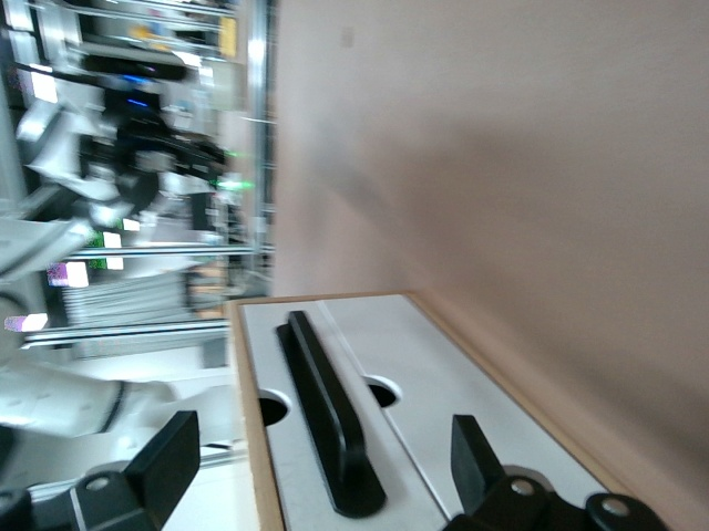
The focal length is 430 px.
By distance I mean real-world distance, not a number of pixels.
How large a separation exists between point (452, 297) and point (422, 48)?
257 mm

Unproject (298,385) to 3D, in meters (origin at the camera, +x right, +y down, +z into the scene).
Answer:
(-0.040, 0.081, 0.293)

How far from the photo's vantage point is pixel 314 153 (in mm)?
875

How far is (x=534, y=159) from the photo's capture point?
0.30 meters

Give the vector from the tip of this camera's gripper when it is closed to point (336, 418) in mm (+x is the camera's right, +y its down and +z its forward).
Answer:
(-1, 24, 72)

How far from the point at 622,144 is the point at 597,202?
0.114 feet

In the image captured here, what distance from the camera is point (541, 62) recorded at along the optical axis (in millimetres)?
288

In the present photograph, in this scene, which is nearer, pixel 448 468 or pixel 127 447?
pixel 448 468

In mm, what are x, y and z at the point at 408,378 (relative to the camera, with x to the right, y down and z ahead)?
(39, 85, 325)

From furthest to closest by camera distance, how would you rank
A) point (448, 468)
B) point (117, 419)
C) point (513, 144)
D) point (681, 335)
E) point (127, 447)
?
point (117, 419), point (127, 447), point (513, 144), point (448, 468), point (681, 335)

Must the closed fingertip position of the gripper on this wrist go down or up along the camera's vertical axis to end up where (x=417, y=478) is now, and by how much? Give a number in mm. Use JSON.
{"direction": "down", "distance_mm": 57}

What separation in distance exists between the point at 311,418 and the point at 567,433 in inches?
6.62

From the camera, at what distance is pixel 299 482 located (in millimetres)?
227

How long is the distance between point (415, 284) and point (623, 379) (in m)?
0.26

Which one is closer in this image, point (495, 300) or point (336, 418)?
point (336, 418)

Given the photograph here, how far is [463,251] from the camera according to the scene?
389 mm

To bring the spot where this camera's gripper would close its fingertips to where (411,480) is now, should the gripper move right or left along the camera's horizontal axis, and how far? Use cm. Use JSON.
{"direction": "right", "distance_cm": 4.0}

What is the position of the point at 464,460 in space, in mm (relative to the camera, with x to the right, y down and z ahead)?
(33, 59, 131)

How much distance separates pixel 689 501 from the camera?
0.694 ft

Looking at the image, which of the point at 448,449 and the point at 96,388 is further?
the point at 96,388

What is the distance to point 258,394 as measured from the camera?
0.30 m

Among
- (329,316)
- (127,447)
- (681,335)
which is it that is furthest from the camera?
(127,447)

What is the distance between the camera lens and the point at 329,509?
0.21m

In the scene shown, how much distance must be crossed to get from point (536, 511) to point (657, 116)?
0.695 ft

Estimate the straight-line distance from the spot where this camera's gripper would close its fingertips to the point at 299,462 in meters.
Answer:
0.09

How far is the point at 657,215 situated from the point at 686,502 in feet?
0.48

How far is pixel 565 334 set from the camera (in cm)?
28.1
